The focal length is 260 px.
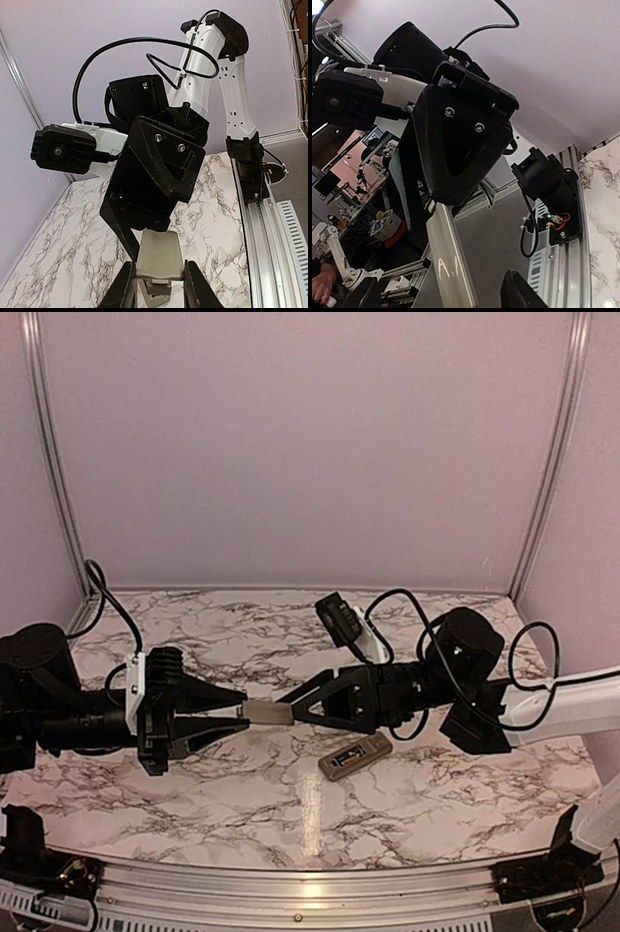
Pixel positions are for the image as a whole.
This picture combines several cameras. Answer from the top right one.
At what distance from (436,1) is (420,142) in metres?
0.553

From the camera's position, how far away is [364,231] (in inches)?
110.48

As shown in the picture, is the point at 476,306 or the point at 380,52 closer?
the point at 476,306

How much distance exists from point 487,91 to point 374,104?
0.262ft

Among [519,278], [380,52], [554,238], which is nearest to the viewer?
[519,278]

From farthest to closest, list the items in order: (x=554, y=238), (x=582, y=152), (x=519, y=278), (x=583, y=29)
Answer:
(x=582, y=152), (x=583, y=29), (x=554, y=238), (x=519, y=278)

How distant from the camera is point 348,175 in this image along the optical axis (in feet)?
10.766

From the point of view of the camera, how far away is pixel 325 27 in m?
0.596

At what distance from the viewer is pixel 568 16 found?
50.7 centimetres

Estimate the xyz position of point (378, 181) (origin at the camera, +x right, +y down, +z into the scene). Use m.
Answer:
(-1.185, 0.378, 3.394)

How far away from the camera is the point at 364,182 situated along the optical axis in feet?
11.074

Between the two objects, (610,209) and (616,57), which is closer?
(610,209)

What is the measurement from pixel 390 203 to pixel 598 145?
276.8cm

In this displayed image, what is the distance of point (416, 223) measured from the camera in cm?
12.7

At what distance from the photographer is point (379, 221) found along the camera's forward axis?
2385 millimetres

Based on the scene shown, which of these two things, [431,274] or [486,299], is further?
[431,274]

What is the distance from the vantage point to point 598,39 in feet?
1.694

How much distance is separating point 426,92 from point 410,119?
0.096 feet

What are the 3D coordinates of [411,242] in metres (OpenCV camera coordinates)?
(-0.523, 0.873, 2.438)

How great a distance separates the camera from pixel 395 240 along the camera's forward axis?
92.95 inches

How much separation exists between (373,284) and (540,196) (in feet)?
1.487

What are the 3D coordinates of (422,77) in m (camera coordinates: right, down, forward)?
(-0.039, -0.071, 0.231)

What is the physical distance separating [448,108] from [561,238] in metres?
0.399
